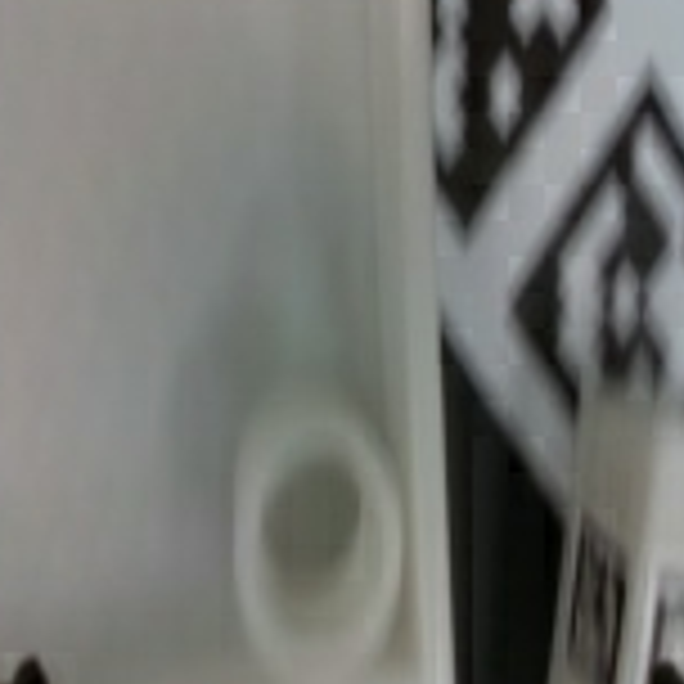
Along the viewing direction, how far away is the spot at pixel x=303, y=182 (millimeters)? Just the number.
157
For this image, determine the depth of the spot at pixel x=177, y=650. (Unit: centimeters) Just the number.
16.4
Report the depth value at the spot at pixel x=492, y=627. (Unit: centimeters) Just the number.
18.0
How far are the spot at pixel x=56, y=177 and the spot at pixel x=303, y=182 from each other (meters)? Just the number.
0.053
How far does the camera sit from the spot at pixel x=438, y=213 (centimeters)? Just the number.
16.8
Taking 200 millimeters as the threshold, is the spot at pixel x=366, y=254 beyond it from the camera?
no
